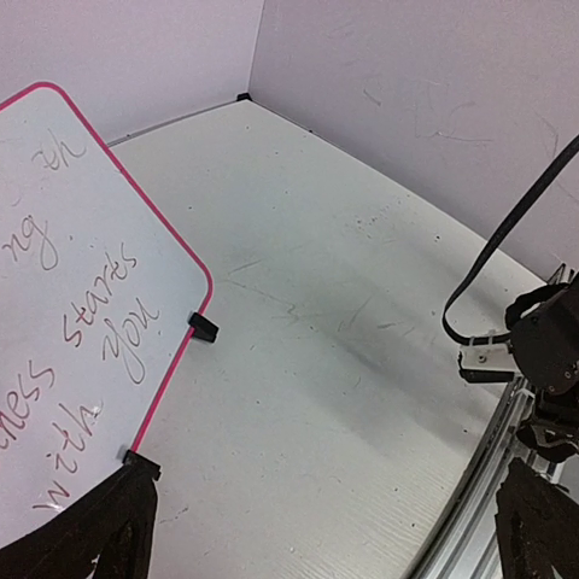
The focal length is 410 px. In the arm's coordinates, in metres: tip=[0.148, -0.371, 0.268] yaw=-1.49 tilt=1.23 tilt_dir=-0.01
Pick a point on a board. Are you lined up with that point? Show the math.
Board: pixel (77, 284)
Where the gripper would land if lowered straight down: (245, 565)
Gap right in the image ≈ -0.170 m
Gap up in the image ≈ 0.171 m
Image right, in the arm's axes = (cos(yaw), sin(yaw)) = (cos(-1.49), sin(-1.49)) = (0.081, -0.997)
Image up, in the arm's axes = (-sin(yaw), cos(yaw)) = (0.997, 0.081)
Move = gap right × image right + gap up × image up = -0.170 × (0.081, -0.997) + 0.171 × (0.997, 0.081) = (0.157, 0.183) m
Goal = tip + move = (0.148, -0.371) + (0.157, 0.183) = (0.305, -0.188) m
Length of the move = √(0.157² + 0.183²) = 0.241 m
Lined up (within 0.02 m)? 0.241 ≥ 0.02, so no
